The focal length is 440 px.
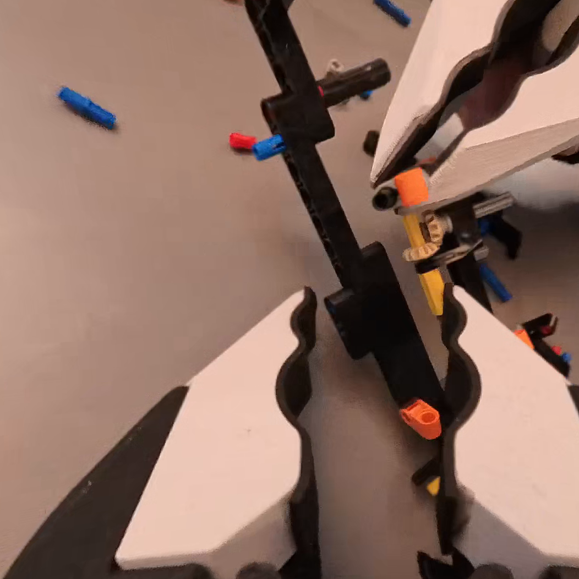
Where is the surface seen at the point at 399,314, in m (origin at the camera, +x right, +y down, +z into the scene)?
(0.038, 0.009, 0.142)

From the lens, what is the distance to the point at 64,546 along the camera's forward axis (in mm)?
67

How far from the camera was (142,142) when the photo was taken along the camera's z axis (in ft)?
0.579

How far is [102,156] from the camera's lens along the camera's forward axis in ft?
0.553

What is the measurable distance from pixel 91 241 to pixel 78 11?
90mm

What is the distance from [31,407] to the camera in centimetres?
13.1

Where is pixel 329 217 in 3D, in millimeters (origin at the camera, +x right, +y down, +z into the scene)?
(14, -20, 134)

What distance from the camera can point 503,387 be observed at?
0.269 ft

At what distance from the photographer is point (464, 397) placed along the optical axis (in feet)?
0.294

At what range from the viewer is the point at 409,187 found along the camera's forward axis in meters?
0.115

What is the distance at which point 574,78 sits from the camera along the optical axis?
0.121 meters

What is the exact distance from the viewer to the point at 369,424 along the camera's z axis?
16.2 cm

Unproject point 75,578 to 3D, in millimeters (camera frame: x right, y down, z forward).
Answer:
(-27, 39, 62)
